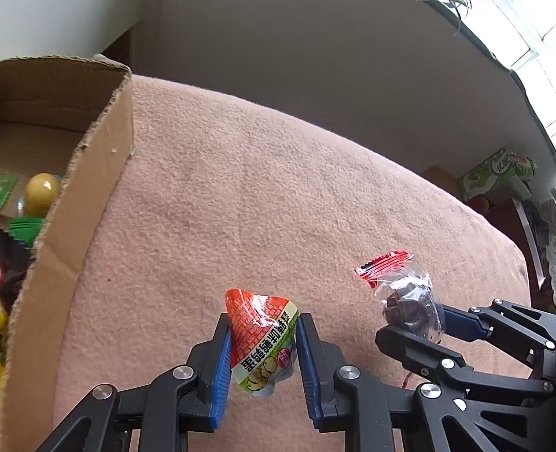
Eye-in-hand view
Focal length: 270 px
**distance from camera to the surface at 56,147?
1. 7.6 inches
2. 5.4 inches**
2

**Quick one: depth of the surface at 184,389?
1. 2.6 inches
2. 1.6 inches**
1

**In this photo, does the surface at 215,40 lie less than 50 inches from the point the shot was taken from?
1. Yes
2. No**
1

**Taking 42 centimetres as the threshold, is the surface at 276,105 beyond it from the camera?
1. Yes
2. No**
1

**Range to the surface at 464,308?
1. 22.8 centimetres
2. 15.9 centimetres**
1

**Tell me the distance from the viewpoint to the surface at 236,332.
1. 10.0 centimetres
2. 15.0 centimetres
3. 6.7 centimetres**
1

